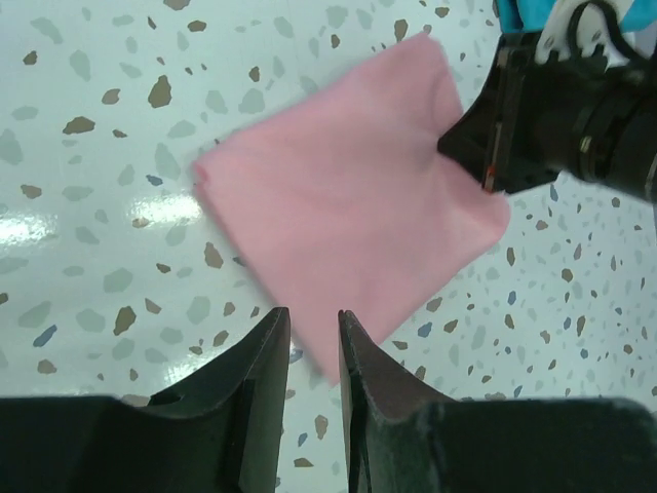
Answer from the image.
Q: State whether the pink shirt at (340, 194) appears left or right of the gripper.
A: From what I can see, right.
Q: tcp to the pink shirt along the approach axis, how far
Answer in centimetres.
A: It's 17.2 cm.
